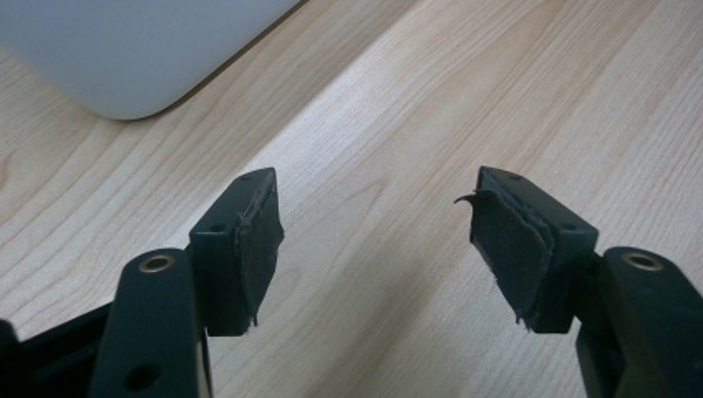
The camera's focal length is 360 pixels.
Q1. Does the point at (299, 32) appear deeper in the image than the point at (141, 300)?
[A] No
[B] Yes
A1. B

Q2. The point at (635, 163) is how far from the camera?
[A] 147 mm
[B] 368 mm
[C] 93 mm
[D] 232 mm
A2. A

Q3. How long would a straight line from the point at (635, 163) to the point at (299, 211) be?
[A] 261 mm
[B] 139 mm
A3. B

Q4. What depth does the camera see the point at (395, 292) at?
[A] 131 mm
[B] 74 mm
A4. A

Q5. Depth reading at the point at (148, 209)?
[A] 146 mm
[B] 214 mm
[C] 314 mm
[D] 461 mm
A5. A

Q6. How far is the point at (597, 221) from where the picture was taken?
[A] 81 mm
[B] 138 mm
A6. B

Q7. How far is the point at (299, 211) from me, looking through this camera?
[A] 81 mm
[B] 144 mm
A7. B

